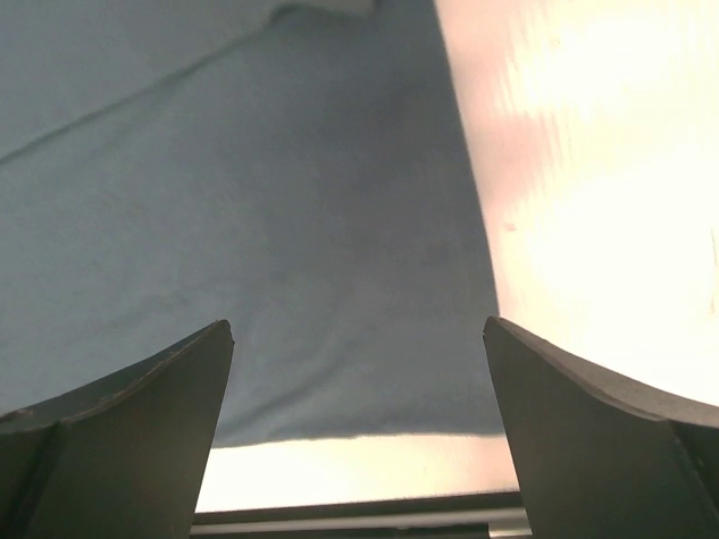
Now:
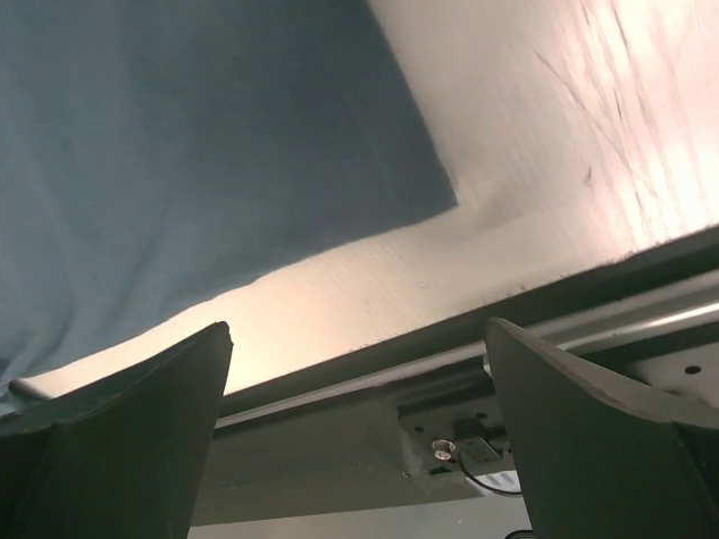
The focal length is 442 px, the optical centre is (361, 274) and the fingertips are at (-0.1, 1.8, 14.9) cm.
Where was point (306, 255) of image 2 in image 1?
[403, 432]
